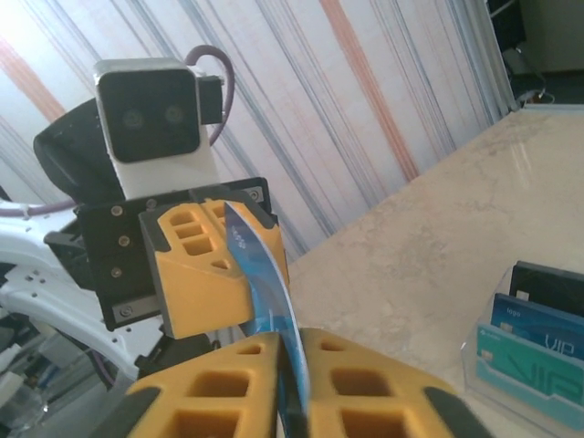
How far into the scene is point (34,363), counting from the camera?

approximately 939 millimeters

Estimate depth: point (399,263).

approximately 560 millimeters

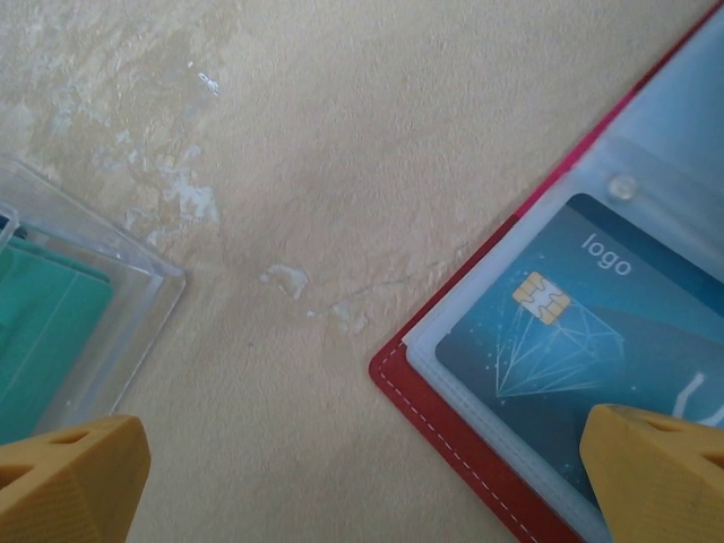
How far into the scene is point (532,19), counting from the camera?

approximately 129 millimeters

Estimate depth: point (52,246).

approximately 130 millimeters

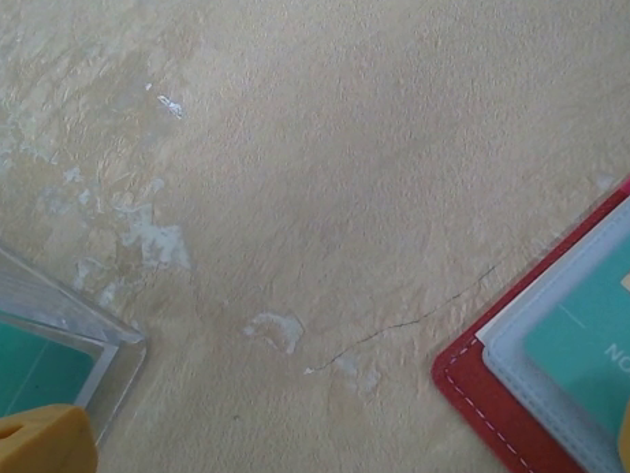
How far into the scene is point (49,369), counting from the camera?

approximately 130 millimeters

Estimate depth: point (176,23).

approximately 173 millimeters

